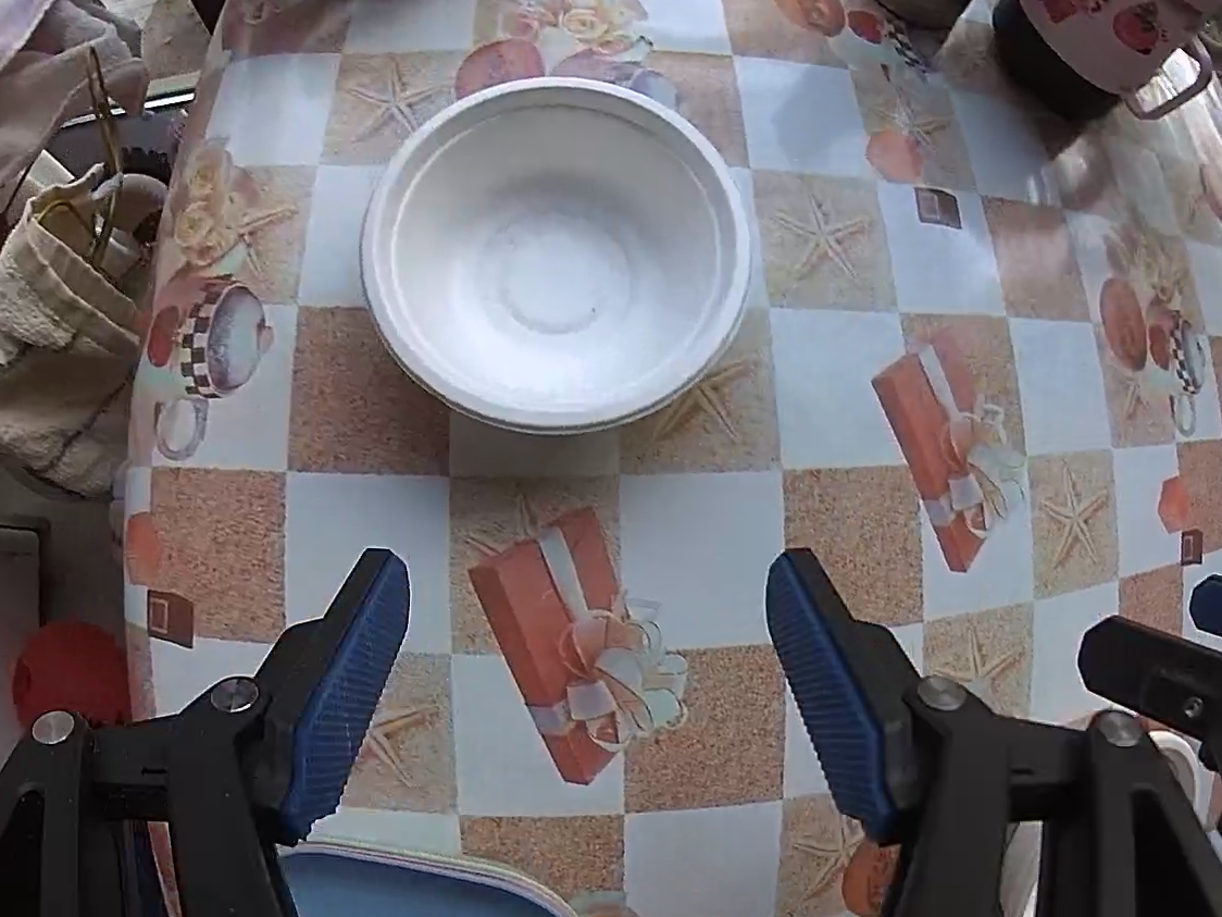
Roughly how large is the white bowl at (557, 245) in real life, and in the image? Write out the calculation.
Actual span ≈ 12.6 cm
Edge pixels: (361, 255), (750, 255)
Span in the image = 750 - 361 = 389 px
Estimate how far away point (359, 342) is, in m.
0.242
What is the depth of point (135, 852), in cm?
5.6
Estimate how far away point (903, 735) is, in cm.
6.7
